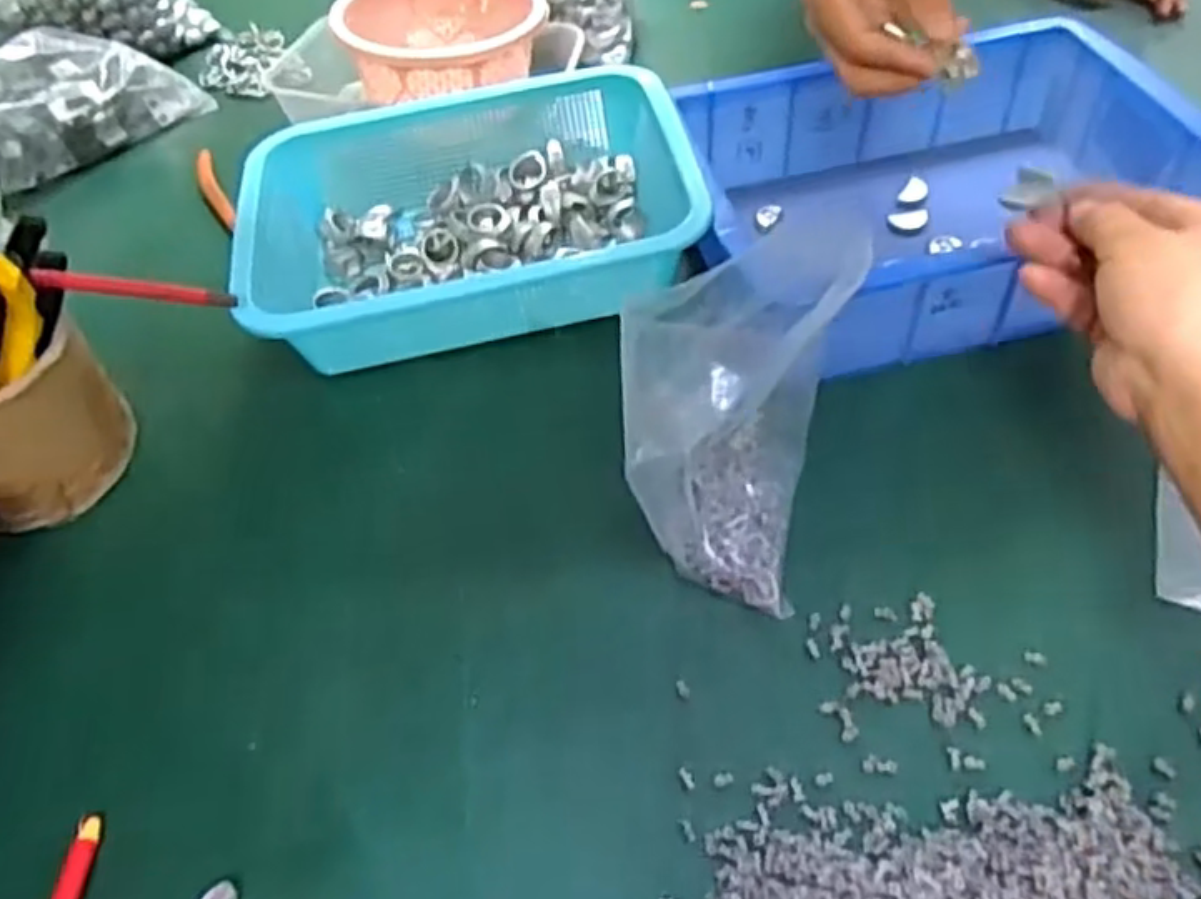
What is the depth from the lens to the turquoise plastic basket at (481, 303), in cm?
61.1
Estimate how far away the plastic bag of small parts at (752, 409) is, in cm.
45.9
